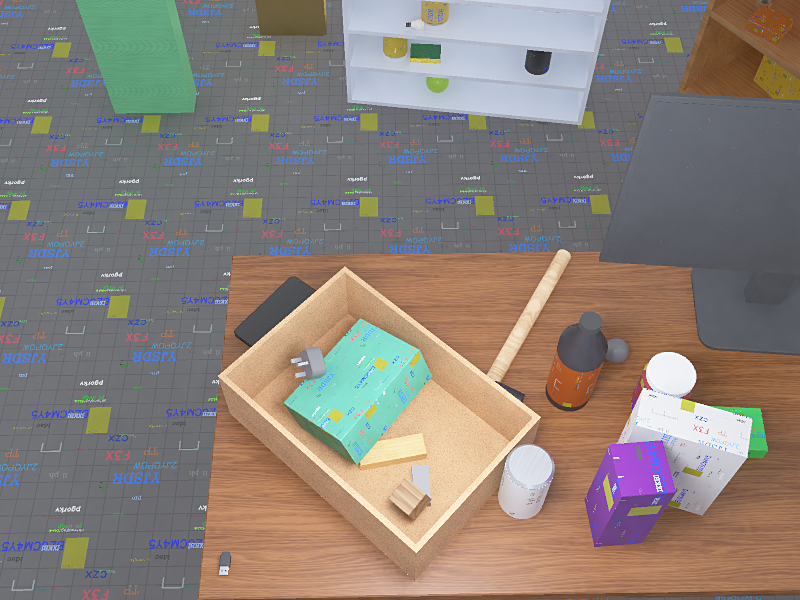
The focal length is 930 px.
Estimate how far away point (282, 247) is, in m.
2.625
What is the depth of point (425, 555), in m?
1.240
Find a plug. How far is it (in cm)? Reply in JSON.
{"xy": [224, 563], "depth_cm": 128.9}
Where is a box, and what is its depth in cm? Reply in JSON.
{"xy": [629, 493], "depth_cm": 115.5}
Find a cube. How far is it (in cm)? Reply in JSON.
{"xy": [410, 498], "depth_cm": 129.4}
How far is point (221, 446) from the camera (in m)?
1.396
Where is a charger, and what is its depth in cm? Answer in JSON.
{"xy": [310, 364], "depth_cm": 133.2}
